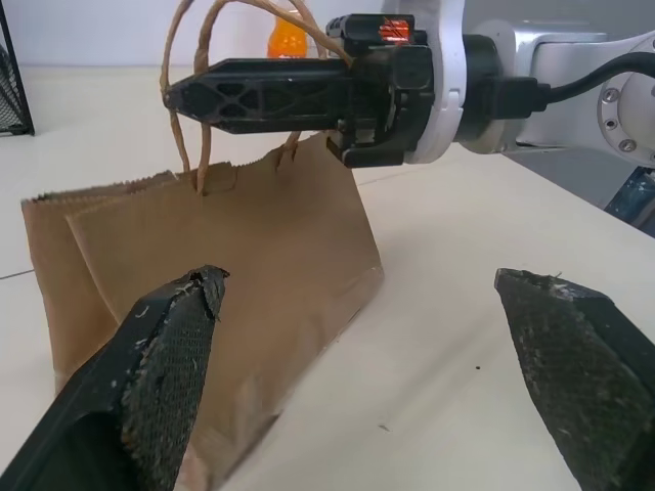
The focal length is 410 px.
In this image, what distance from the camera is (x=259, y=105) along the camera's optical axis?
0.139 metres

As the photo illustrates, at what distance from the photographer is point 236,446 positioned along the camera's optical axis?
212mm

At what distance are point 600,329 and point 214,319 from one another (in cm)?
7.9

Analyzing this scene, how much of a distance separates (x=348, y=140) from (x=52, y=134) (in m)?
0.408

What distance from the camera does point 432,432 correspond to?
0.246 meters

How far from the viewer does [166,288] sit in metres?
0.082

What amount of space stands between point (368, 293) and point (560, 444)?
24.5cm

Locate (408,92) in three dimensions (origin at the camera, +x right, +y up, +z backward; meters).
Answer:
(0.030, 0.059, -0.152)

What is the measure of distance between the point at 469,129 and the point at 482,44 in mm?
35

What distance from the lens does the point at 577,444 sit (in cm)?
7.1

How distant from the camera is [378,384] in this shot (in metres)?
0.264

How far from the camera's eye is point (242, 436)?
21.7 cm

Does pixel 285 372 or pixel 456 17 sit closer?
pixel 456 17

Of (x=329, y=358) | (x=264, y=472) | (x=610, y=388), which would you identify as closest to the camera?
(x=610, y=388)

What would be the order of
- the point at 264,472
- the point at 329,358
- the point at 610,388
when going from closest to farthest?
1. the point at 610,388
2. the point at 264,472
3. the point at 329,358

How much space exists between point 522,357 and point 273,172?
0.152m

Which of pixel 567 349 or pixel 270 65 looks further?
pixel 270 65

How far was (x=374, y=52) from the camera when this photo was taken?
15.3 cm

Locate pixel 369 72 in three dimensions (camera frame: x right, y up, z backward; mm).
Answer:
(16, 66, -152)

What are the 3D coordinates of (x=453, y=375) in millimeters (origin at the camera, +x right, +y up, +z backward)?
(88, -90, -283)

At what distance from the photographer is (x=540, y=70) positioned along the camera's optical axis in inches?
6.82

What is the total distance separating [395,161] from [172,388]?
133mm

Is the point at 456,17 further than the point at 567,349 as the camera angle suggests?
Yes
